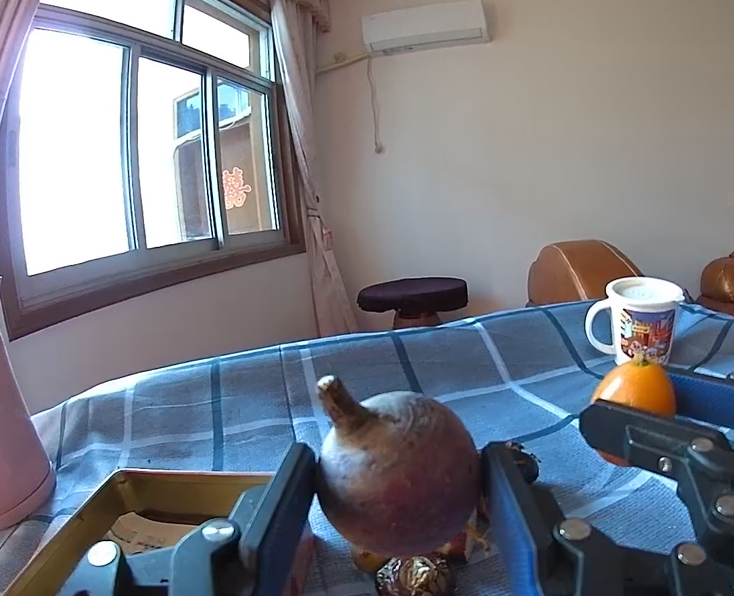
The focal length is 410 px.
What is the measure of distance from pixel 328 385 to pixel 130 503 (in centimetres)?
25.8

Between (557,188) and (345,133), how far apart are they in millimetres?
1392

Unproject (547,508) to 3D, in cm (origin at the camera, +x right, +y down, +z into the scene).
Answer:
(4.0, 4.7, 7.7)

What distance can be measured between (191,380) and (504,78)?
2.54 metres

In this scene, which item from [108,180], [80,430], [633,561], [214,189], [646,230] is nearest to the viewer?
[633,561]

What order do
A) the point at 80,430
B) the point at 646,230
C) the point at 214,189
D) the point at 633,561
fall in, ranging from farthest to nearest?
1. the point at 646,230
2. the point at 214,189
3. the point at 80,430
4. the point at 633,561

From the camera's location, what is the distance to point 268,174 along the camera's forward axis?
7.492 ft

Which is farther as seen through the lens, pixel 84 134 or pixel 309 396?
pixel 84 134

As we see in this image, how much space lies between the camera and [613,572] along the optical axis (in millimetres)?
52

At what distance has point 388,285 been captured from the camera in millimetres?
2360

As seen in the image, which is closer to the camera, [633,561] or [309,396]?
[633,561]

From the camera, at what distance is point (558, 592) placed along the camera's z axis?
54mm

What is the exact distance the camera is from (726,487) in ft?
0.21

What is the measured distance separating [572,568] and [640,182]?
2697 millimetres

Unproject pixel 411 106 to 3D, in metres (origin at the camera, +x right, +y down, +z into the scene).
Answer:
(0.263, -1.236, 2.417)

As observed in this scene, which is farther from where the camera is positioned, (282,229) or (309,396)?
(282,229)

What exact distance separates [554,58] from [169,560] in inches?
111.35

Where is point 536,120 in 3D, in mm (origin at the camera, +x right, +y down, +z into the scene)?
(1002, -1123, 2195)

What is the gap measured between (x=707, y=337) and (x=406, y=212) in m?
2.25

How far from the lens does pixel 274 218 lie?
2.33m

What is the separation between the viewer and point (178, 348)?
1.44m

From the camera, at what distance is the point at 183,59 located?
1.50 m

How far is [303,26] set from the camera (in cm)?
219.1
